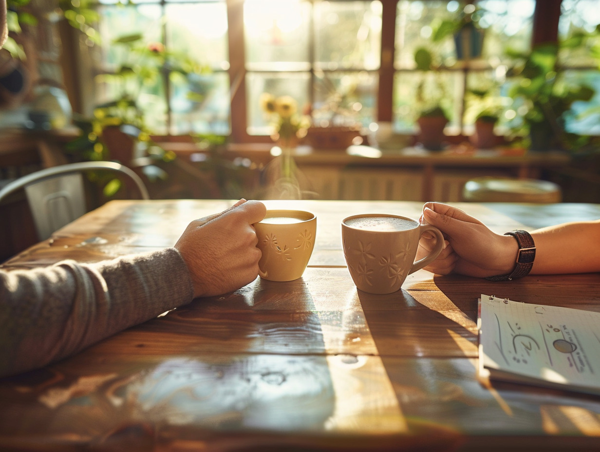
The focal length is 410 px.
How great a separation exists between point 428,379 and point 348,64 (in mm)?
2616

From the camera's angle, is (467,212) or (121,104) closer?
(467,212)

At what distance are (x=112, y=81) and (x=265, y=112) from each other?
1129mm

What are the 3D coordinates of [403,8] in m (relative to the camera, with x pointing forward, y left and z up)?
(2.61, -0.66, 1.39)

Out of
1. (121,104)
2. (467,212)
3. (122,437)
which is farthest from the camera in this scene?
(121,104)

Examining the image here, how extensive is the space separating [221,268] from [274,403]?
0.89ft

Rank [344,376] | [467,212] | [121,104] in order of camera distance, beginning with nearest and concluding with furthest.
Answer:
[344,376] → [467,212] → [121,104]

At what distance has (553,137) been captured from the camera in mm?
2508

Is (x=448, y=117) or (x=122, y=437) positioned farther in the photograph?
(x=448, y=117)

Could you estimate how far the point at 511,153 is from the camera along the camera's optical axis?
7.92ft

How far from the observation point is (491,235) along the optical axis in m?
0.70

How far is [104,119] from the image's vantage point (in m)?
2.42

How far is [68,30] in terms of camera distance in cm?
276

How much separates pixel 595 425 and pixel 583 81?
295 centimetres

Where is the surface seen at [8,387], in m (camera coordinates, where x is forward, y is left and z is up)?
(0.43, 0.31, -0.17)

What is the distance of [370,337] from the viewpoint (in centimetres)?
52

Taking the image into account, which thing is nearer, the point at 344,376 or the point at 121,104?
the point at 344,376

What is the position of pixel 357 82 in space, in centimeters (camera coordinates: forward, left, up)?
(274, -39, 96)

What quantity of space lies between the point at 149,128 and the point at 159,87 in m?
0.31

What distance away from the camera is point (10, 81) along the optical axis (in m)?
2.23

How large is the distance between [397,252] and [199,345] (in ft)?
1.00

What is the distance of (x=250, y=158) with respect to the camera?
106 inches

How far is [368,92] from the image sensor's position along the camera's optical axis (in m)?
2.77
